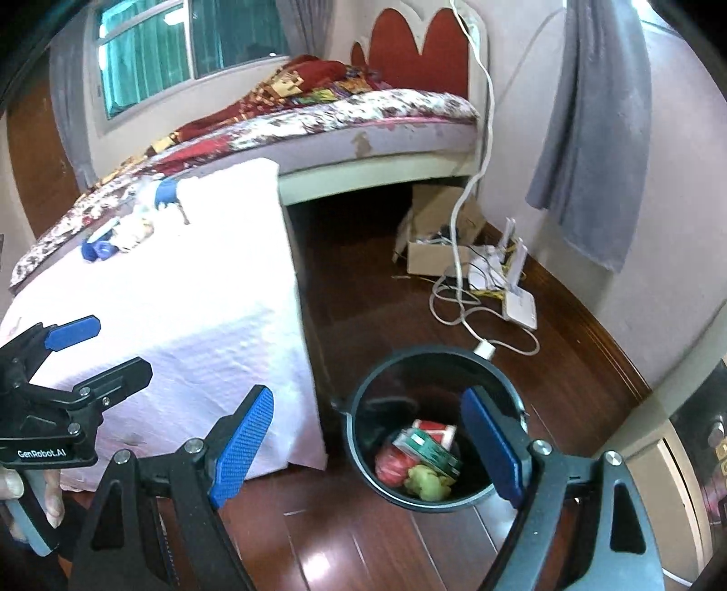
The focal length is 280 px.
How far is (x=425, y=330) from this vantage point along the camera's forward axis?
2.477 ft

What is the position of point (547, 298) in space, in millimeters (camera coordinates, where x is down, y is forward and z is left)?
(-51, 780, -597)

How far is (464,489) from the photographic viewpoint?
37.7 centimetres

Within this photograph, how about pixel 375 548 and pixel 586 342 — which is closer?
pixel 375 548

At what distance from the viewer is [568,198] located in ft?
1.542

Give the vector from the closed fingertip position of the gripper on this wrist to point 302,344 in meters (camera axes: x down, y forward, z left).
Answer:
(-0.003, 0.164, 0.070)

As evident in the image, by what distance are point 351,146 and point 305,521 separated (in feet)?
3.063

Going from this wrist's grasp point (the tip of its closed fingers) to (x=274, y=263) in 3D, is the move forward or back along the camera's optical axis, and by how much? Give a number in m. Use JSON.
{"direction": "forward", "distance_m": 0.113}

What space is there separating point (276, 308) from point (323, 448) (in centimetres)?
31.4

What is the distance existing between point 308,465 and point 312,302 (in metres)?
0.502

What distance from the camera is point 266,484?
1.583 ft

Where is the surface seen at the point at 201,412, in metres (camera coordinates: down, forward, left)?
(0.125, 0.294, 0.210)

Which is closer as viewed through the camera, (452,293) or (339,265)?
(452,293)

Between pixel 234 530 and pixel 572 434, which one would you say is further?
pixel 572 434

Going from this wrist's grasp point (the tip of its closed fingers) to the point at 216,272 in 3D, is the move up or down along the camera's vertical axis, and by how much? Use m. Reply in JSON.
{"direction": "up", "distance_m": 0.078}

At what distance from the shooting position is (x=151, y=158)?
85.1cm

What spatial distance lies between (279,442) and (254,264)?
0.285 meters

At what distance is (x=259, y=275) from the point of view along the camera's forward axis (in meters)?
0.236

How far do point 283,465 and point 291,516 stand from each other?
13.1 cm

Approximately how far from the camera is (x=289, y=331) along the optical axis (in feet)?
0.878

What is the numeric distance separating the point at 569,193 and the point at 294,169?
2.327 ft

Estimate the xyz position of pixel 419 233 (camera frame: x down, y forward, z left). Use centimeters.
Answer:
(-31.0, 103.2, -20.3)

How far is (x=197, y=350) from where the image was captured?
0.240m

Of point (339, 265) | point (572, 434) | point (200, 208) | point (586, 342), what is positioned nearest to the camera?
point (200, 208)

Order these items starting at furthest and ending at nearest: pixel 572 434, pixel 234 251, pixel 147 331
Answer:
pixel 572 434
pixel 234 251
pixel 147 331

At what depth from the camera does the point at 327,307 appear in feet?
2.741

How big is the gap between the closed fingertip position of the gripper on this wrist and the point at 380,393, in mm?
310
